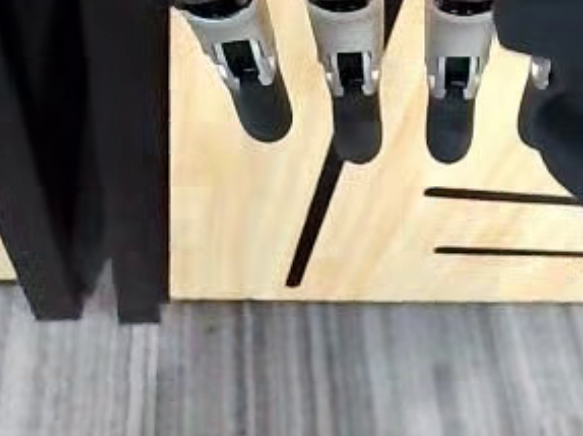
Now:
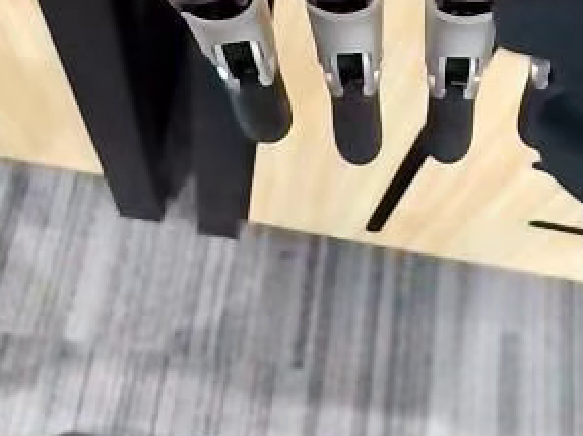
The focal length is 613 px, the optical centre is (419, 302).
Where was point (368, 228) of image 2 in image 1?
[288, 283]
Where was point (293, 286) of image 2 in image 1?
[224, 357]
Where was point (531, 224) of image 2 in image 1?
[437, 251]
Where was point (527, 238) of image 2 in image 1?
[436, 268]
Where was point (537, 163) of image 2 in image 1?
[430, 190]
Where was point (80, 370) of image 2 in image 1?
out of view
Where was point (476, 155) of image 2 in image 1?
[375, 191]
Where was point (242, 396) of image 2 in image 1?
out of view
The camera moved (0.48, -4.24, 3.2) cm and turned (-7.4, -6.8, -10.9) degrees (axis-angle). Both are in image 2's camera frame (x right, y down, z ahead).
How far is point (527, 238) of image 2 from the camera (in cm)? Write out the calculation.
In image 1: (436, 268)
Lens distortion: small
Without the rotation = (436, 268) rotated by (7.4, 6.8, 10.9) degrees = (524, 198)
Parallax in y = 198 - 238 = -40 px
Pixels from centre = 198 - 302 = -104 px
Depth = (focal length × move down - pixels from centre × move ahead) / parallax = (613 × (-4.24) - (-104) × 3.2) / (-40) = (-2599.12 - (-332.8)) / (-40) = -2266.32 / (-40) = 56.7 cm
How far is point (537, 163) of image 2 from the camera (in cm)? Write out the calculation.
In image 1: (430, 190)
Lens distortion: small
Without the rotation = (430, 190) rotated by (7.4, 6.8, 10.9) degrees = (534, 116)
Parallax in y = 116 - 163 = -47 px
Pixels from centre = 116 - 302 = -186 px
Depth = (focal length × move down - pixels from centre × move ahead) / parallax = (613 × (-4.24) - (-186) × 3.2) / (-47) = (-2599.12 - (-595.2)) / (-47) = -2003.92 / (-47) = 42.6 cm
